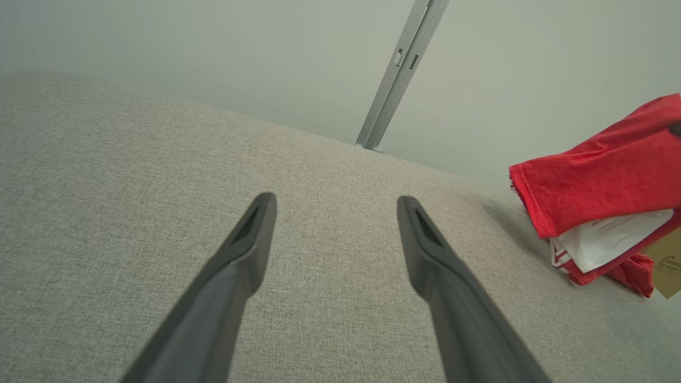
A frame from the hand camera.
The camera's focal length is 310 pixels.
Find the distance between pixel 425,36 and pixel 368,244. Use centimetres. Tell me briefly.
About 62.2 centimetres apart.
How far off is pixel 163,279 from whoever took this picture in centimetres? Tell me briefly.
20.7 centimetres, roughly.
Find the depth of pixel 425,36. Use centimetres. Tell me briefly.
Approximately 72.8 centimetres.
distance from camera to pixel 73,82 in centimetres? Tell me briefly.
Pixel 73,82 sits about 36.1 centimetres away.
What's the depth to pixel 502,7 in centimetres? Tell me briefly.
Somewhere near 71.1 centimetres.
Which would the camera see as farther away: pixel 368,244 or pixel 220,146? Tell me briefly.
Pixel 220,146 sits farther back.
